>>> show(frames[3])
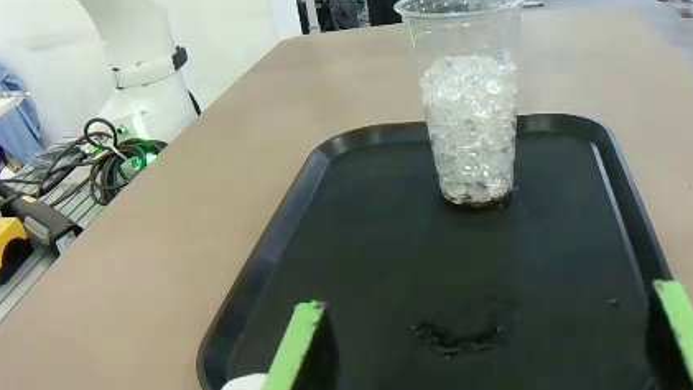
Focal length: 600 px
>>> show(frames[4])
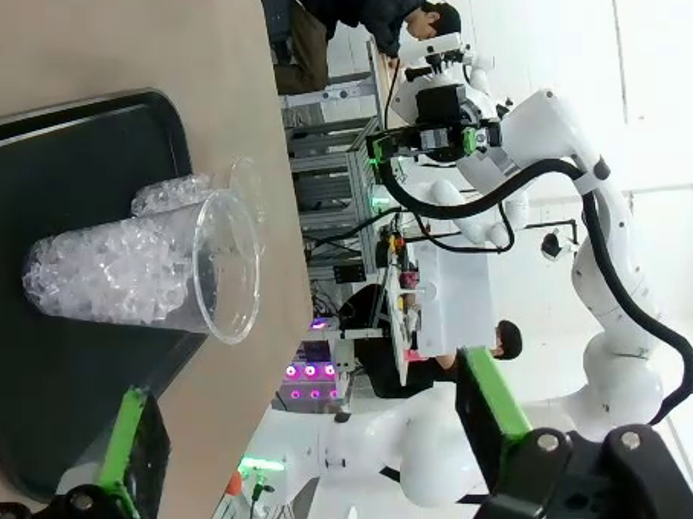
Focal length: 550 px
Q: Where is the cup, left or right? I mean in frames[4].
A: left
